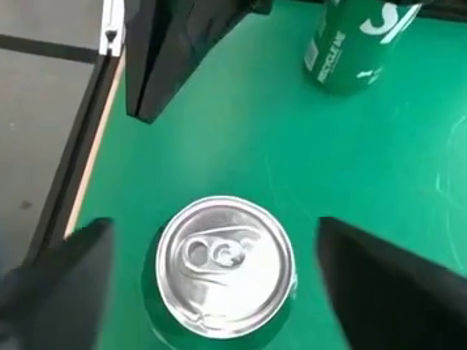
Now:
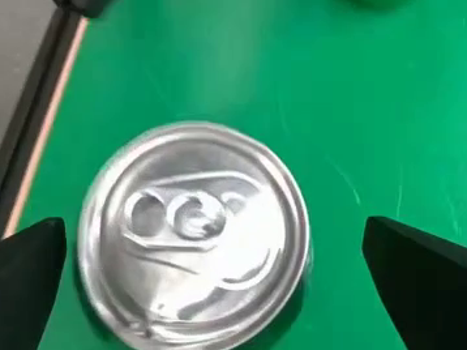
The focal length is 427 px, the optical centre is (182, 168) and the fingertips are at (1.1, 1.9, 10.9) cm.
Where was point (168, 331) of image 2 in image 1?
[212, 321]
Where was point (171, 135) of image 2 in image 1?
[207, 202]
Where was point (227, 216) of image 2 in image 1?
[245, 253]
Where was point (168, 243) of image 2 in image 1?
[211, 269]
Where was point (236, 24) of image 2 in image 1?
[230, 104]
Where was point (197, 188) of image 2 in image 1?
[226, 237]
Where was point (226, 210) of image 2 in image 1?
[244, 250]
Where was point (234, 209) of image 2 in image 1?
[248, 249]
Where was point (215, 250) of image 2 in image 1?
[238, 272]
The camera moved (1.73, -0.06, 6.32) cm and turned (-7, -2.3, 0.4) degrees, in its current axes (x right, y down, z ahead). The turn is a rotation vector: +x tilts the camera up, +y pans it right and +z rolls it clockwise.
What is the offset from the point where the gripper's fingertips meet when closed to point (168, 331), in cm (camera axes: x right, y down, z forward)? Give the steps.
Same point in image 1: (212, 321)
Lens distortion: small
With the camera's turn undone = (212, 321) rotated by (7, 2.3, -0.4) degrees = (229, 265)
Shift in y = 265 − 331 = -66 px
Pixels from centre = 265 − 168 = 97 px
Depth = (focal length × move down − pixels from centre × move ahead) / shift = (427 × (-0.06) − 97 × 6.32) / (-66) = (-25.62 − 613.04) / (-66) = -638.66 / (-66) = 9.7 cm
Right of the camera = (x − centre x) × depth / focal length = (168 − 182) × 9.7 / 427 = -0.3 cm
Down from the camera = (y − centre y) × depth / focal length = (331 − 168) × 9.7 / 427 = 3.7 cm
Offset = (right, down, depth) − fingertips = (-0.3, 3.7, 9.7) − (1.1, 1.9, 10.9) = (-1.4, 1.8, -1.2) cm
Is that point where the fingertips would close? maybe
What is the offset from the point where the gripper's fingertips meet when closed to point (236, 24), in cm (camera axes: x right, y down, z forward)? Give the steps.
Same point in image 1: (230, 104)
Lens distortion: small, but the shift is too small to rely on once the turn is undone
Depth by eye ≈ 28.2 cm
Right of the camera = (x − centre x) × depth / focal length = (236 − 182) × 28.2 / 427 = 3.6 cm
Down from the camera = (y − centre y) × depth / focal length = (24 − 168) × 28.2 / 427 = -9.5 cm
Offset = (right, down, depth) − fingertips = (3.6, -9.5, 28.2) − (1.1, 1.9, 10.9) = (2.5, -11.4, 17.3) cm
Is that point where the fingertips would close? no
